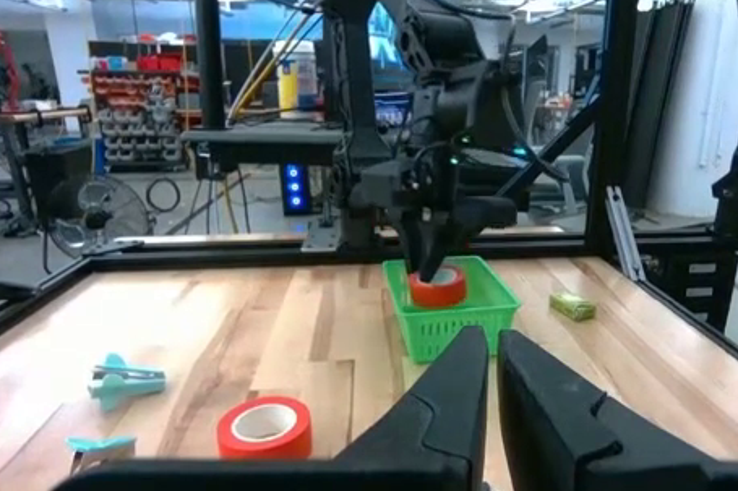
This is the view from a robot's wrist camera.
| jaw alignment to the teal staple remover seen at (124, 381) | left 276 millimeters, down 186 millimeters |
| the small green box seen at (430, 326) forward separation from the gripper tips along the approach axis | 341 millimeters |
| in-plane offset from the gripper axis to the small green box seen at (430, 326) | left 24 millimeters, down 169 millimeters |
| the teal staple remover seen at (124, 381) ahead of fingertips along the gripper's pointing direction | 273 millimeters |
